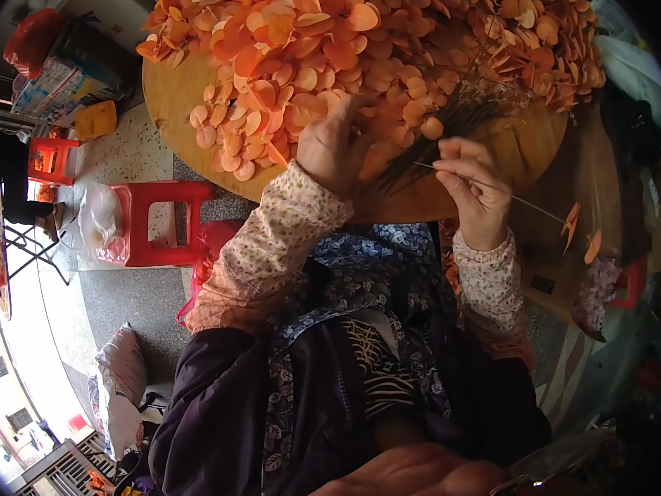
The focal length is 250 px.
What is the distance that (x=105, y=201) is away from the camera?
0.558 metres

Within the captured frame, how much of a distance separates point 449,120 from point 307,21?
0.744 ft

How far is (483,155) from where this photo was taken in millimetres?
205

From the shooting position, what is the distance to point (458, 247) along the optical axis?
0.883 ft

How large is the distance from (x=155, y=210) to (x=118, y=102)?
89.5cm

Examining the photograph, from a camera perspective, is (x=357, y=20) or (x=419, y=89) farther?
(x=419, y=89)

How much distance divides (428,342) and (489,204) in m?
0.152

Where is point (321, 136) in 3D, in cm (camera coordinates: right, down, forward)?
(-0.7, -9.7, 20.7)

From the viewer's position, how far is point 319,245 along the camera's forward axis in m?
0.473

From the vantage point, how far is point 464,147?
213 millimetres

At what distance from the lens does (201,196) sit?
0.973 metres

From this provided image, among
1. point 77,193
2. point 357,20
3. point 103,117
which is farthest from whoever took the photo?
point 77,193

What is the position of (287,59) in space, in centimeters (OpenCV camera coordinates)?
(-5.0, -24.2, 25.7)

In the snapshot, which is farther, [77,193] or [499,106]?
[77,193]

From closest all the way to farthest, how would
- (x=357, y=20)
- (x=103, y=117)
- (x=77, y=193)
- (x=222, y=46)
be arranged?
1. (x=357, y=20)
2. (x=222, y=46)
3. (x=103, y=117)
4. (x=77, y=193)

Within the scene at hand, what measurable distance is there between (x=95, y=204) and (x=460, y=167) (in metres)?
0.944

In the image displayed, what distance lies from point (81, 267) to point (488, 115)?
7.521ft

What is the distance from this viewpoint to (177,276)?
1129mm

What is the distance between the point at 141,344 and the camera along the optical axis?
1.176m

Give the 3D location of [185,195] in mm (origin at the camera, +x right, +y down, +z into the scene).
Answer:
(-561, -204, 857)

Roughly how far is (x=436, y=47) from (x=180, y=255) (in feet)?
3.215

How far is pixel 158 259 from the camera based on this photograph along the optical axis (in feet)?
2.378

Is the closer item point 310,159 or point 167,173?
point 310,159
